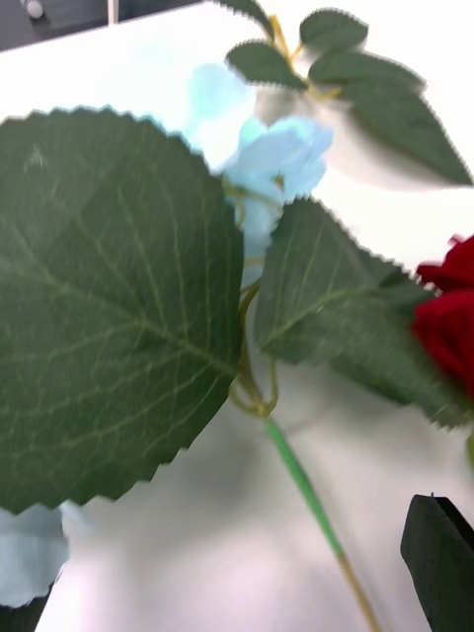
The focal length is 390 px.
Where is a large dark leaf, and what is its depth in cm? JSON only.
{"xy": [110, 297], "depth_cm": 8.4}
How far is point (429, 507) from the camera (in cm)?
9.4
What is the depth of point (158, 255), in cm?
9.0
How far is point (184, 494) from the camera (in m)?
0.134
